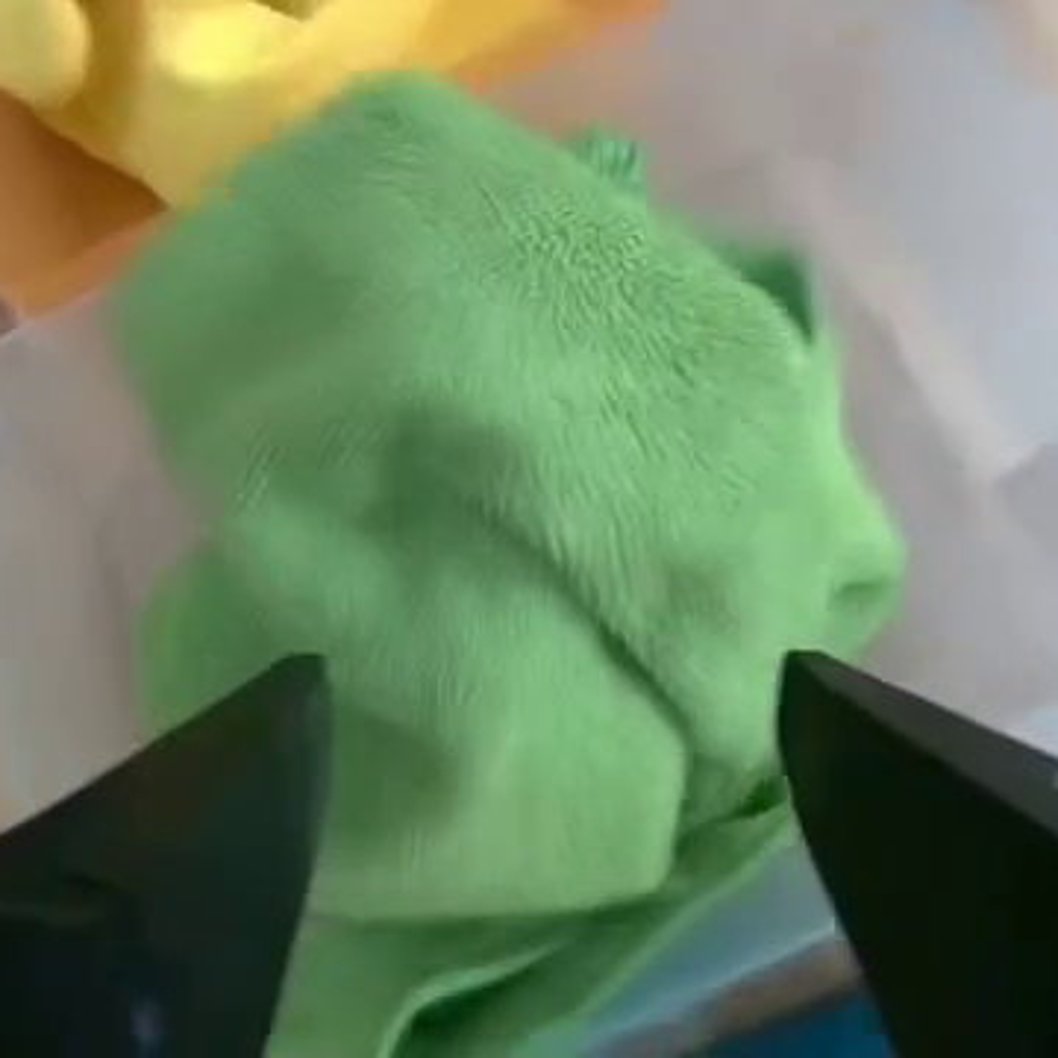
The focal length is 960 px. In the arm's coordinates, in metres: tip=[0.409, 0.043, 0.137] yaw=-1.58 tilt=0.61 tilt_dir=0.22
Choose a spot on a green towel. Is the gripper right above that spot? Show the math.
Green towel: pixel (504, 530)
Where the gripper would land: (582, 715)
Error right in the picture ≈ -0.011 m
Error up in the picture ≈ 0.027 m
Picture right, in the arm's axes = (cos(yaw), sin(yaw)) = (cos(-1.58), sin(-1.58)) = (-0.009, -1.000)
Picture up, in the arm's axes = (-sin(yaw), cos(yaw)) = (1.000, -0.009)
Move = error right · picture right + error up · picture up = -0.011 · (-0.009, -1.000) + 0.027 · (1.000, -0.009) = (0.027, 0.011) m
Goal = tip + move = (0.409, 0.043) + (0.027, 0.011) = (0.436, 0.054) m
Length of the move = √(0.027² + 0.011²) = 0.029 m
Lined up (within 0.02 m)? 0.029 ≥ 0.02, so no
